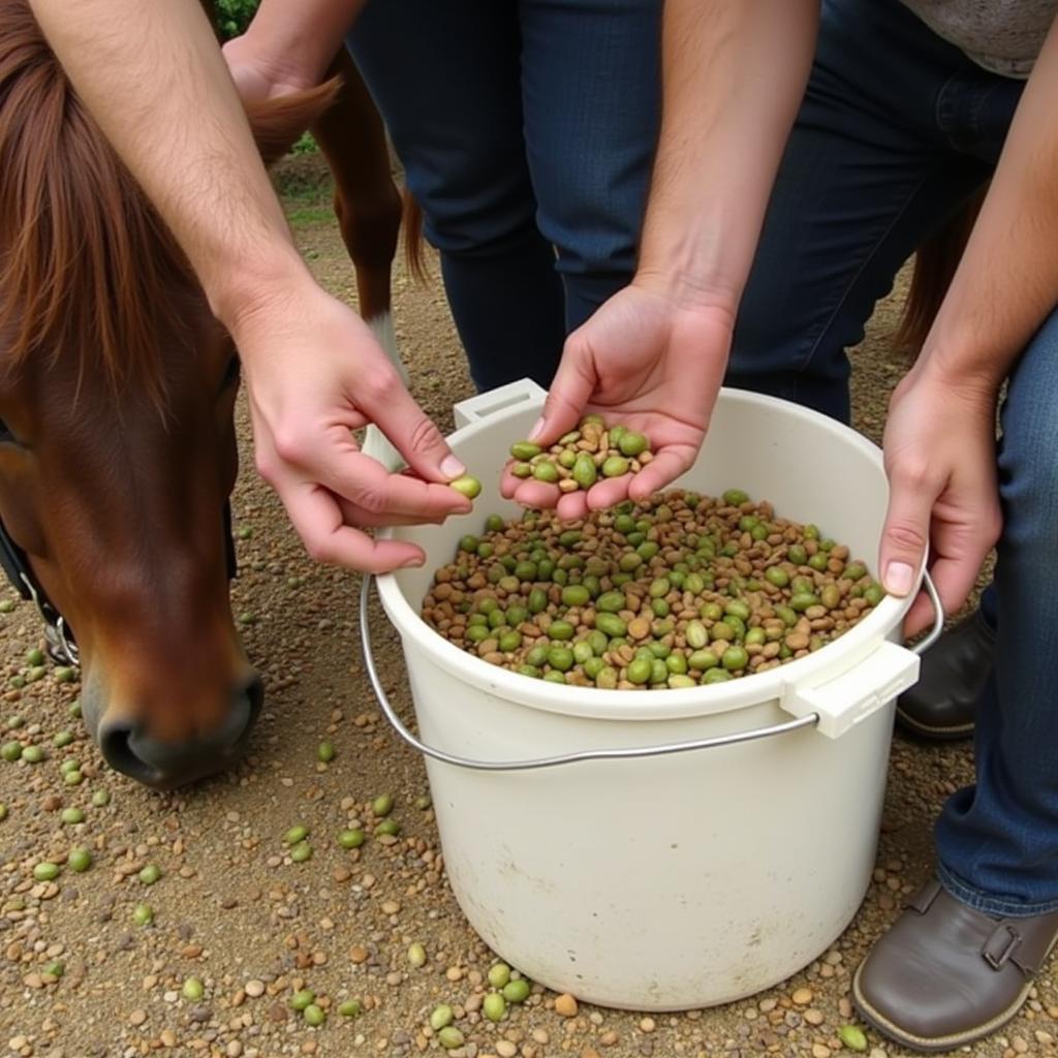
Question: Compare the depth of the white plastic bucket and the brown leather boot @ (x=950, y=682); which is closer to the camera?
Answer: It's the white plastic bucket.

Question: Tell me the distance from the viewpoint to the metal bucket handle @ (x=592, y=751).
Answer: Close to 1104 millimetres.

Question: Compared with the spot at pixel (x=996, y=537), is the spot at pixel (x=827, y=195) closer to the camera? (yes/no)
Answer: no

Question: Find the distance between the bucket rim @ (x=668, y=696) and the metal bucket handle @ (x=592, y=751).
Answer: Roughly 60 millimetres.

Question: How distant is the white plastic bucket @ (x=684, y=813) from the bucket lug @ (x=854, y=690)?
Answer: Estimated: 136 millimetres.

Question: Which is farther out, the spot at pixel (x=110, y=895) or the spot at pixel (x=552, y=790)?
Answer: I'd go with the spot at pixel (x=110, y=895).

Question: How much distance lies between the spot at pixel (x=996, y=537) and the brown leather boot @ (x=950, y=682), point to point?
Answer: It comes to 349 millimetres.

Question: What distance separates the bucket lug @ (x=854, y=690) from the camera?
Answer: Roughly 1097 millimetres.

